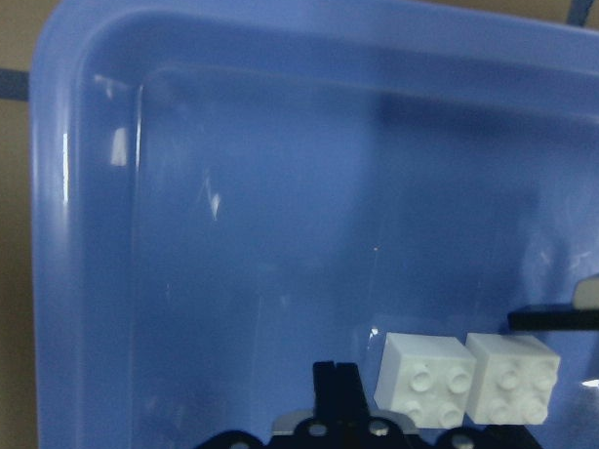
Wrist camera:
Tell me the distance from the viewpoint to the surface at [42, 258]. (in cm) 14.0 cm or so.
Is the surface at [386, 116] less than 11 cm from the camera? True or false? false
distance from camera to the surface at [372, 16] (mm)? Approximately 136 mm.
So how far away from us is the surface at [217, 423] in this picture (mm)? I'd say 194 mm.
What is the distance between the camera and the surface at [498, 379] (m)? Roughly 0.183 m from the viewpoint.
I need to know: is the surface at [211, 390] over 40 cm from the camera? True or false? false
